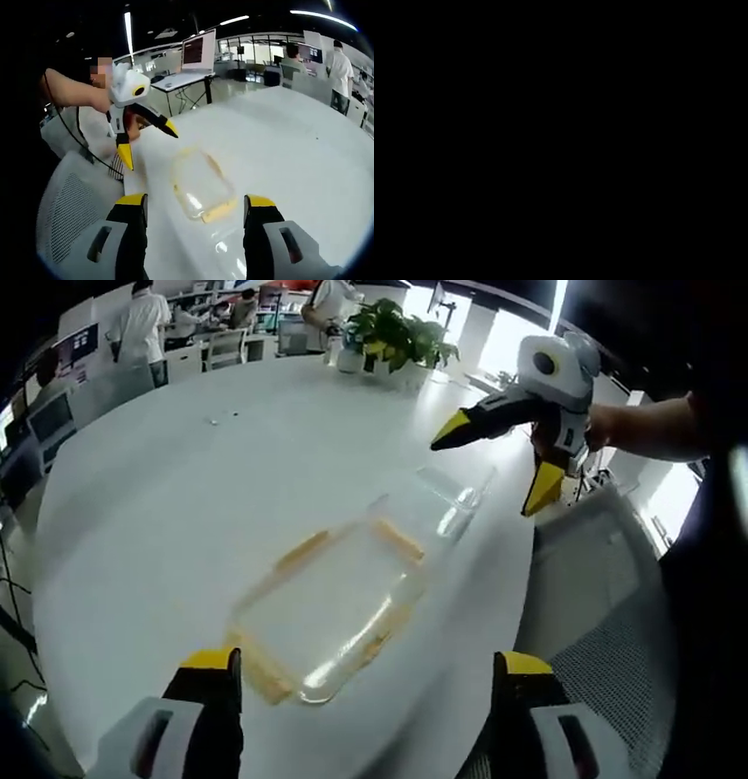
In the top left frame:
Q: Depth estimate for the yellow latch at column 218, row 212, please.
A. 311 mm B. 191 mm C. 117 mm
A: B
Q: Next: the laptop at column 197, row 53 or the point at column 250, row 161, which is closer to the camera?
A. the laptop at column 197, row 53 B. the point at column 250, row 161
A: B
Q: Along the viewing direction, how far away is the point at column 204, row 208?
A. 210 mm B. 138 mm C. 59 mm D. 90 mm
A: A
